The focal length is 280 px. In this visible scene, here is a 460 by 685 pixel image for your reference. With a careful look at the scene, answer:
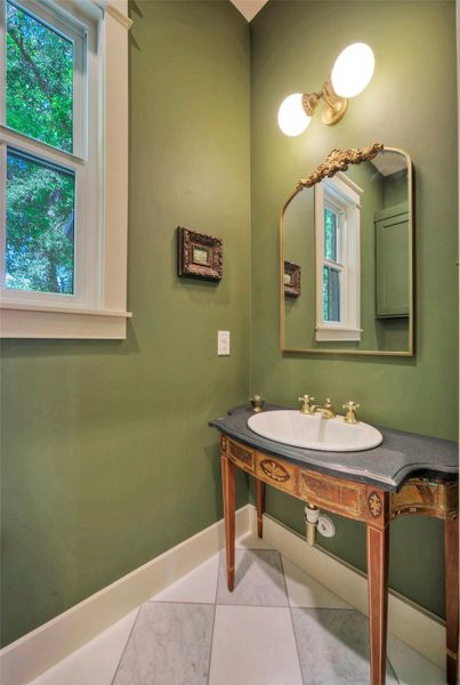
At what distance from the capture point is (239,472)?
5.22ft

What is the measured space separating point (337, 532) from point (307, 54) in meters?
2.21

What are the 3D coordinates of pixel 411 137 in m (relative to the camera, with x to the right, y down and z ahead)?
(0.65, -0.74, 1.01)

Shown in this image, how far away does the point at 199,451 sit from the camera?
54.7 inches

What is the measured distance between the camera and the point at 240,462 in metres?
1.11

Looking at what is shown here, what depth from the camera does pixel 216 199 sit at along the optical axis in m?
1.46

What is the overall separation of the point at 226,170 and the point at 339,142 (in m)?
0.57

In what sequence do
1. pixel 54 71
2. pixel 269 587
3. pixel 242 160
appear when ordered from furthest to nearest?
pixel 242 160 > pixel 269 587 > pixel 54 71

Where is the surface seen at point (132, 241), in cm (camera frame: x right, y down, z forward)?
(-40, -42, 116)

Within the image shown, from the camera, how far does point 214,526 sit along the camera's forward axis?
1443 millimetres

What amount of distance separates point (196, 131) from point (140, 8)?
46cm

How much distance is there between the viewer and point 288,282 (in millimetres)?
1442

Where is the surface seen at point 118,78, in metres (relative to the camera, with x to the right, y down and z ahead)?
(-0.43, -1.02, 1.09)

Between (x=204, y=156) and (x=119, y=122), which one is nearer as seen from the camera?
(x=119, y=122)

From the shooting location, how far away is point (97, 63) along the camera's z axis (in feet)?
3.54

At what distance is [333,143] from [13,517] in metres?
1.87

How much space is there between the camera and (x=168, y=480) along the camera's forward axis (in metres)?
1.28

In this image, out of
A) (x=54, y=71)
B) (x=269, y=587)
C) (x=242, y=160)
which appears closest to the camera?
(x=54, y=71)

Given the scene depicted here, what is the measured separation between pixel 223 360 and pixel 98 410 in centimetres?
65

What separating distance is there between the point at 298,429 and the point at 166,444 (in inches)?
23.5

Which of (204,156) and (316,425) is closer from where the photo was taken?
(316,425)

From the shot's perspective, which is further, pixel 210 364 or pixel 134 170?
pixel 210 364

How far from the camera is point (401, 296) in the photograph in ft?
3.44
